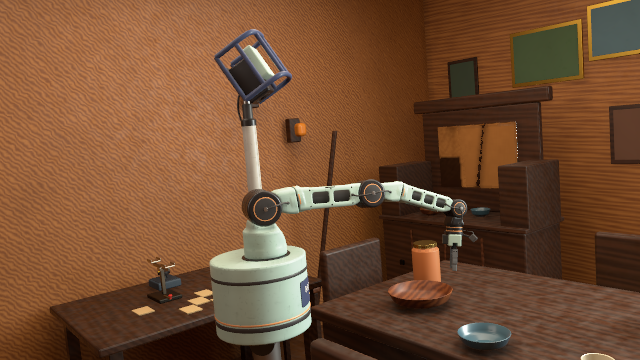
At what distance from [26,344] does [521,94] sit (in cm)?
343.3

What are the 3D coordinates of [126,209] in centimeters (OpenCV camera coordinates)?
(-119.3, 18.2, 322.7)

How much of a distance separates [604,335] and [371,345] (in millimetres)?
852

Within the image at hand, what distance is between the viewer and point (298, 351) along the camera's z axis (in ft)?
12.335

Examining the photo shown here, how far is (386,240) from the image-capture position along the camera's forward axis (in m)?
4.174

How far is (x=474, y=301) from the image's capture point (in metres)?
2.288

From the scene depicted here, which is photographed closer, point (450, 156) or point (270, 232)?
point (270, 232)

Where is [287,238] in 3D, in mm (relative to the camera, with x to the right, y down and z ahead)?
(-249, 448, 4005)

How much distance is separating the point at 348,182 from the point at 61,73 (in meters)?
2.307

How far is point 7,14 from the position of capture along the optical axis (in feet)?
9.210

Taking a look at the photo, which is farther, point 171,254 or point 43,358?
point 171,254

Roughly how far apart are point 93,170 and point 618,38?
3613 mm

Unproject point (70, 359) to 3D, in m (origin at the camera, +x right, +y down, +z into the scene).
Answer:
(-1.373, 0.988, 2.879)

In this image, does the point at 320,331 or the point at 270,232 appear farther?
the point at 320,331

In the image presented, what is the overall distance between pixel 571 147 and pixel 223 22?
109.35 inches

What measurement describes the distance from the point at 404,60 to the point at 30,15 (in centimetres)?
306.1

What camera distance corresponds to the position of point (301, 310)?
1.790 metres

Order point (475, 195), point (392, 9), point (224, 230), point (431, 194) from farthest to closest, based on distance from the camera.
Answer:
point (392, 9) > point (475, 195) > point (224, 230) > point (431, 194)

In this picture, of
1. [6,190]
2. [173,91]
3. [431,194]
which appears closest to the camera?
[431,194]

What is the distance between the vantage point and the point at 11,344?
2846mm

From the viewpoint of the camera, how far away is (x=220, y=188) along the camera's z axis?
11.923 feet

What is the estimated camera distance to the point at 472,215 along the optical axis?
3.838 metres

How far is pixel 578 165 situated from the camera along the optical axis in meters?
4.023
